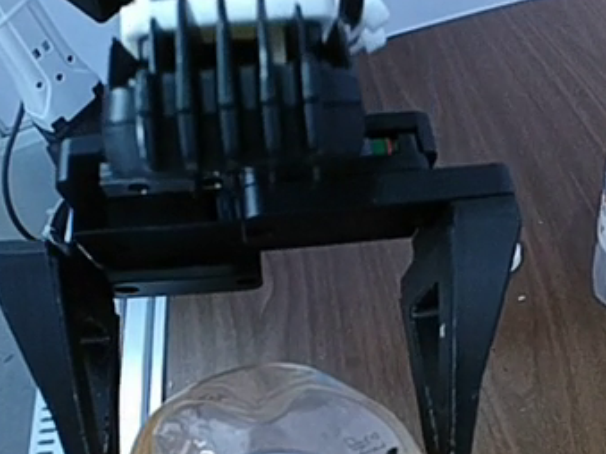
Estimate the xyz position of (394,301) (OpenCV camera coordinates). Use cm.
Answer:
(7.1, 5.8, 46.8)

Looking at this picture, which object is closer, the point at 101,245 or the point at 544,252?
the point at 101,245

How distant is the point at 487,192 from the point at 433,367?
0.056 m

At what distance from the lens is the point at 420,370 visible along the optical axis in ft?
0.581

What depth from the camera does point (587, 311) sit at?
0.412 m

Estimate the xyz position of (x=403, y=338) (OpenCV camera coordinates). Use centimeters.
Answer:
(7.5, 8.4, 44.6)

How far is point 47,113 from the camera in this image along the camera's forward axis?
1.657 ft

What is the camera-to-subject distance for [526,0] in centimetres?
64.6

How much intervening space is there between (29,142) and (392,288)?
1.767 feet

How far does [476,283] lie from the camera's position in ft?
0.479

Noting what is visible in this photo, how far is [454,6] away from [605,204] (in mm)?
447

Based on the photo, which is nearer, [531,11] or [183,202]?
[183,202]

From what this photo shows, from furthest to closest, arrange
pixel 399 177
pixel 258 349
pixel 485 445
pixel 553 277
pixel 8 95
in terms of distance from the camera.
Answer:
pixel 8 95 → pixel 258 349 → pixel 553 277 → pixel 485 445 → pixel 399 177

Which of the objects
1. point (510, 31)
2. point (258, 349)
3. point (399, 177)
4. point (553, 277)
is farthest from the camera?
point (510, 31)

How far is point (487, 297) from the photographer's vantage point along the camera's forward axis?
14.6 centimetres

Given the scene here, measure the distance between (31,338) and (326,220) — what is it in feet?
0.260

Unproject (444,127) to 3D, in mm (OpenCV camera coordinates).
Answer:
(135, -93, 563)

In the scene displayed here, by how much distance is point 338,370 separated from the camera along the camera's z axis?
0.445 metres

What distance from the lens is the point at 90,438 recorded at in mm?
141

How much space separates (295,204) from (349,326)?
1.090 feet

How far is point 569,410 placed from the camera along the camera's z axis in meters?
0.375

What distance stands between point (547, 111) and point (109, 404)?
1.625 feet

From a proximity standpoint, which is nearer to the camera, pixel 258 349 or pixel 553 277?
pixel 553 277
